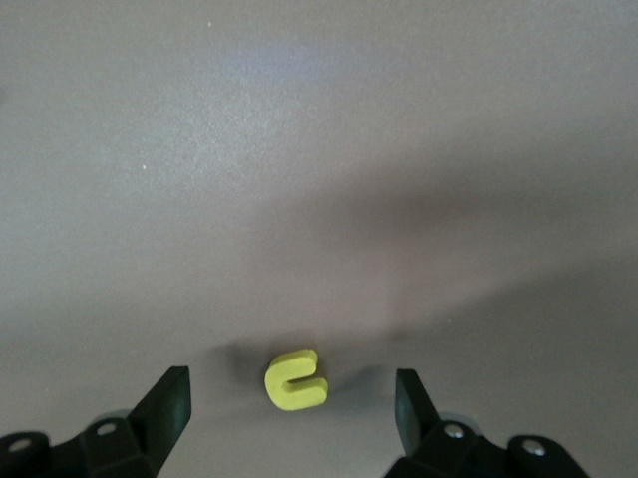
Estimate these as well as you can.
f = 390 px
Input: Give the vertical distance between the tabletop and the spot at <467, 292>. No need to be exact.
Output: approx. 0 in
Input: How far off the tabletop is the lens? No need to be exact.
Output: approx. 6 in
